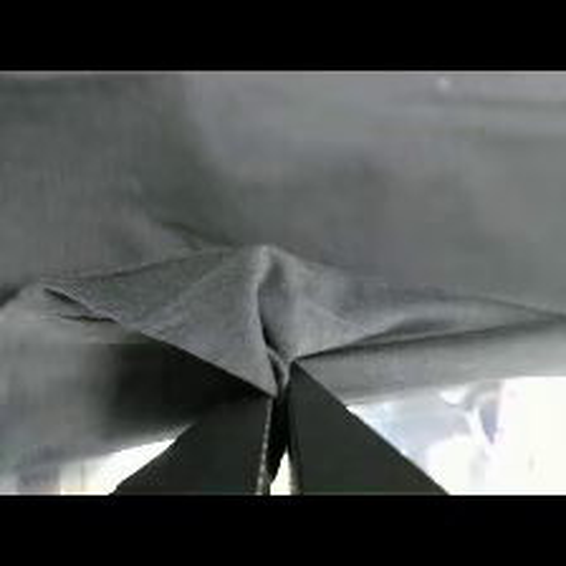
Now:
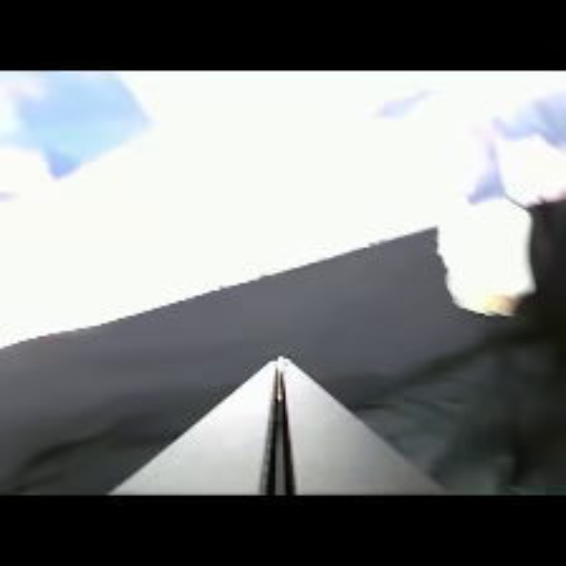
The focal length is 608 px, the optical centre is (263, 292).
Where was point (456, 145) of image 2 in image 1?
out of view
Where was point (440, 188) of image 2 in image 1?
out of view
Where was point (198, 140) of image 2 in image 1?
out of view
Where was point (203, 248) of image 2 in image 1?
out of view
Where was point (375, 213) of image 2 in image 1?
out of view
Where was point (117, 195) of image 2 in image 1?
out of view
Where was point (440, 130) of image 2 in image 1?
out of view
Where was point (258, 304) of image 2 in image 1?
out of view
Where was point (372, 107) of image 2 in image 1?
out of view
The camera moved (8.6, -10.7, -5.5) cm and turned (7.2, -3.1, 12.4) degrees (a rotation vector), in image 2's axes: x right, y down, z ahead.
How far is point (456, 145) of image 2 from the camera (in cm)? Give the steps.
In image 1: out of view, so can't triangulate
Depth by eye: about 32.0 cm
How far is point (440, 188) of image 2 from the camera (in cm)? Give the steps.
In image 1: out of view, so can't triangulate
Depth by eye: about 32.1 cm
